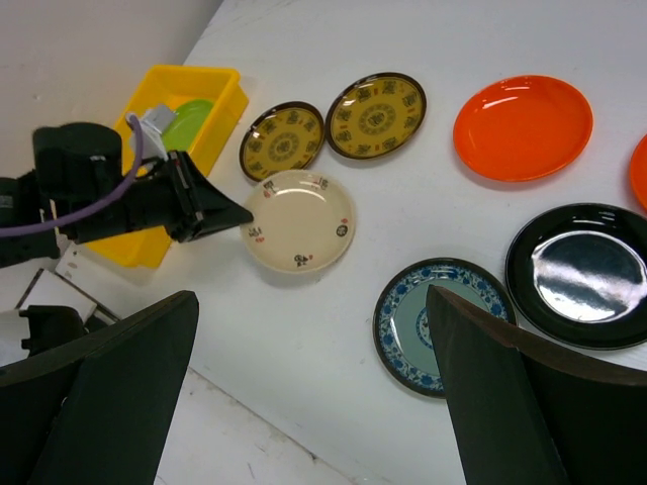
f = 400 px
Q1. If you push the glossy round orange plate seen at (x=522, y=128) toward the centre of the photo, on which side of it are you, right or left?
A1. right

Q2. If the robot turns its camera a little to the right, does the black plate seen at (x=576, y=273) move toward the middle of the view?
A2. yes

